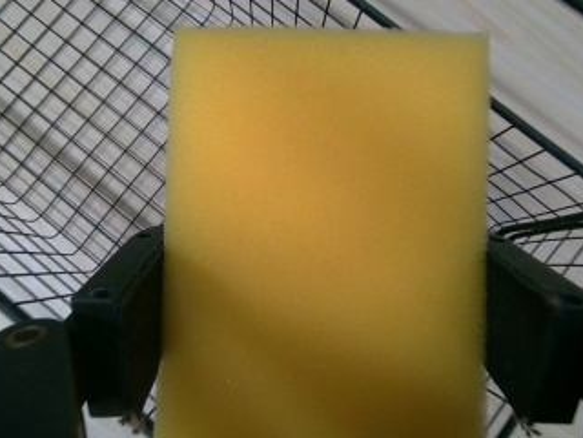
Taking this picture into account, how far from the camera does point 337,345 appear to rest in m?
0.081

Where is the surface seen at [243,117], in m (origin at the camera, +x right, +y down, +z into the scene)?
(-0.010, -0.020, 0.080)

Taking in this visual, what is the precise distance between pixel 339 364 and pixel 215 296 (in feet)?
0.094

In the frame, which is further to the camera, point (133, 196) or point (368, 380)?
point (133, 196)

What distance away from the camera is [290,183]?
8.0 centimetres

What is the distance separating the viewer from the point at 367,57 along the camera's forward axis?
0.264 ft

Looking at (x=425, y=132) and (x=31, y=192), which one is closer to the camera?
(x=425, y=132)

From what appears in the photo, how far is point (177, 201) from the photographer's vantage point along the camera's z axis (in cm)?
8.0

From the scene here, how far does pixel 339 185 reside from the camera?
3.18 inches

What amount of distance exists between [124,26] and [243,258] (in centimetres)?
18.3

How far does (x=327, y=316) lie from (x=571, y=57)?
0.729ft

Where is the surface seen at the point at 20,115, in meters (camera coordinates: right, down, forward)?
(-0.140, -0.053, 0.197)

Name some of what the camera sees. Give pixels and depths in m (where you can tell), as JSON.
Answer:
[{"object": "yellow sponge", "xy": [327, 238], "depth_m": 0.081}, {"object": "wire basket", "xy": [26, 137]}]

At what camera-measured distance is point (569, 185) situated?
0.680 feet

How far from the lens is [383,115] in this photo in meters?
0.081

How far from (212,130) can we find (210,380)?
51 millimetres

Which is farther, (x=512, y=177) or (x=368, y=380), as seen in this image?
(x=512, y=177)

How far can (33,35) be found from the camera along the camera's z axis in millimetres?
202
